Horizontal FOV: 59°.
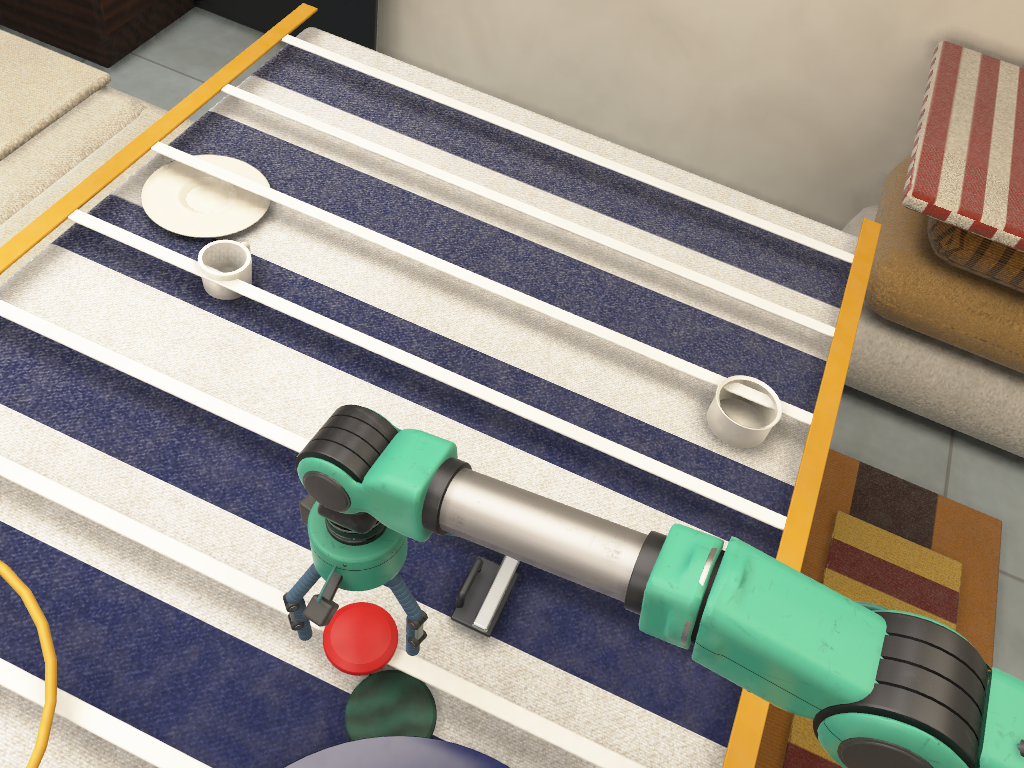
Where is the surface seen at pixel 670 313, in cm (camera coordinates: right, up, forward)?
(27.8, 12.4, 159.2)

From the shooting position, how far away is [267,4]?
3.190 m

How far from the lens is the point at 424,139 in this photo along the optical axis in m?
1.787

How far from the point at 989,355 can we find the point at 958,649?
190.4 centimetres

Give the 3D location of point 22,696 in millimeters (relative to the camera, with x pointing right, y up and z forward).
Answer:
(-541, -345, 1003)

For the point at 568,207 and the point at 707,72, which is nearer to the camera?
the point at 568,207

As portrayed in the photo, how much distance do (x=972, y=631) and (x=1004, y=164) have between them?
112.4cm

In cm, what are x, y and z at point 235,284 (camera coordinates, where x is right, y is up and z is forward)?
(-43.1, 15.5, 141.7)

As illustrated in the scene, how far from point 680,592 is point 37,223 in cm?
121.1

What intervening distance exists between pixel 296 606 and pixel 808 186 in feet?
8.341

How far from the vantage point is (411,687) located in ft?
3.652

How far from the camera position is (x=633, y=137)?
3154 mm

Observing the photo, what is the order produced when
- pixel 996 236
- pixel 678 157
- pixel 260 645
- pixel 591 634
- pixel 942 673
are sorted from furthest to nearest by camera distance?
pixel 678 157 → pixel 996 236 → pixel 591 634 → pixel 260 645 → pixel 942 673

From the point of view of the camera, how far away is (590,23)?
2.922 metres

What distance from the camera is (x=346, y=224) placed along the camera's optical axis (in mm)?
1537

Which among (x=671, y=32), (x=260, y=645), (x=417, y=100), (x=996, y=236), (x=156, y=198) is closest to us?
(x=260, y=645)

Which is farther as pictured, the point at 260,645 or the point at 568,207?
the point at 568,207

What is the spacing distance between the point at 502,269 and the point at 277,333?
40.8 centimetres

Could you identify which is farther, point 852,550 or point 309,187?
point 852,550

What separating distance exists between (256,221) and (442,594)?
745mm

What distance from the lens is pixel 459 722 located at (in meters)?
1.103

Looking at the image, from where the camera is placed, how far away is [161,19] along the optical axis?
10.436ft

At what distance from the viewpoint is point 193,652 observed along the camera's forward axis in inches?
43.55
